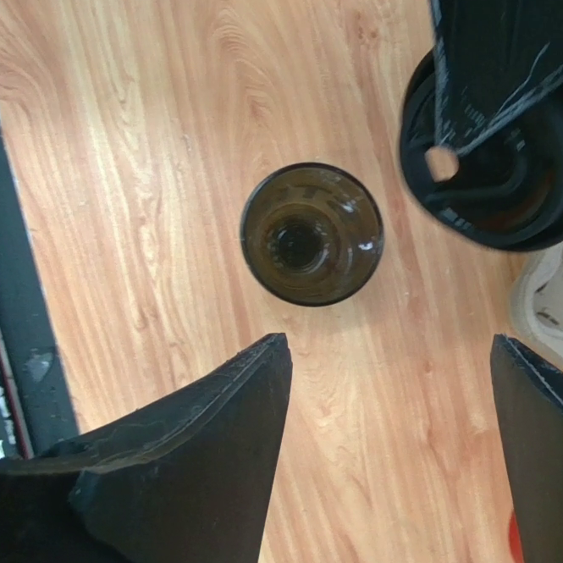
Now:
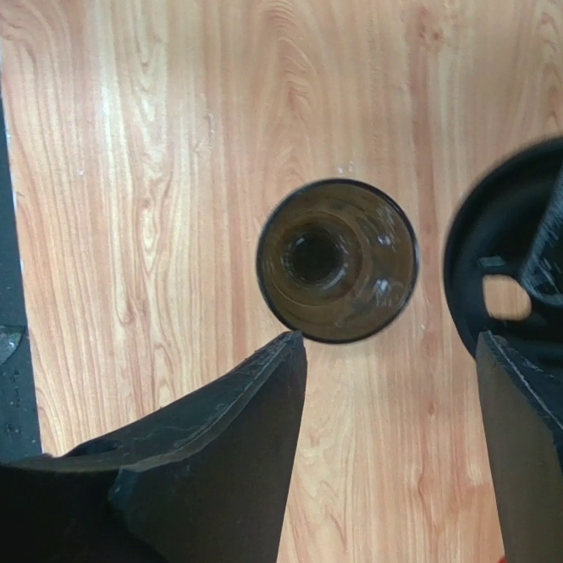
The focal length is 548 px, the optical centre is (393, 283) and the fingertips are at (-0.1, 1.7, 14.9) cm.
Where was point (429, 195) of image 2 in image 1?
[392, 176]
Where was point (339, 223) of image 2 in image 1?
[314, 210]
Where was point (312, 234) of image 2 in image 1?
[292, 225]
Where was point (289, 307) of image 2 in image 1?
[284, 290]
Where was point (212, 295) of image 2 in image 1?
[213, 292]
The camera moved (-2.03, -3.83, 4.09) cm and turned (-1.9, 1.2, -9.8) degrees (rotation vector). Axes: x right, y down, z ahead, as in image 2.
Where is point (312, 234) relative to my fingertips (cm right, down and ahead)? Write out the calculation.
In image 1: (292, 225)
Lens distortion: small
Corrected for the turn = (292, 225) rotated by (1.9, -1.2, 9.8) degrees = (293, 189)
Disparity in y = 189 − 234 = -45 px
Pixels from centre = 189 − 283 = -94 px
Depth = (focal length × move down − pixels from centre × move ahead) ÷ disparity = (548 × (-3.83) − (-94) × 4.09) ÷ (-45) = (-2098.84 − (-384.46)) ÷ (-45) = -1714.38 ÷ (-45) = 38.1 cm
Right of the camera = (x − centre x) × depth ÷ focal length = (312 − 393) × 38.1 ÷ 548 = -5.6 cm
Down from the camera = (y − centre y) × depth ÷ focal length = (234 − 283) × 38.1 ÷ 548 = -3.4 cm
Offset = (right, down, depth) − fingertips = (-5.6, -3.4, 38.1) − (-0.1, 1.7, 14.9) = (-5.5, -5.1, 23.2) cm
Between the fingers? no
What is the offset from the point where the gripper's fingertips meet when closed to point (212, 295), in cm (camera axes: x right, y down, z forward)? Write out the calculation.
In image 1: (213, 292)
Lens distortion: small
Corrected for the turn = (213, 292) rotated by (1.9, -1.2, 9.8) degrees = (203, 242)
Disparity in y = 242 − 295 = -53 px
Pixels from centre = 242 − 283 = -41 px
Depth = (focal length × move down − pixels from centre × move ahead) ÷ disparity = (548 × (-3.83) − (-41) × 4.09) ÷ (-53) = (-2098.84 − (-167.69)) ÷ (-53) = -1931.15 ÷ (-53) = 36.4 cm
Right of the camera = (x − centre x) × depth ÷ focal length = (212 − 393) × 36.4 ÷ 548 = -12.0 cm
Down from the camera = (y − centre y) × depth ÷ focal length = (295 − 283) × 36.4 ÷ 548 = 0.8 cm
Offset = (right, down, depth) − fingertips = (-12.0, 0.8, 36.4) − (-0.1, 1.7, 14.9) = (-11.9, -0.9, 21.5) cm
Between the fingers? no
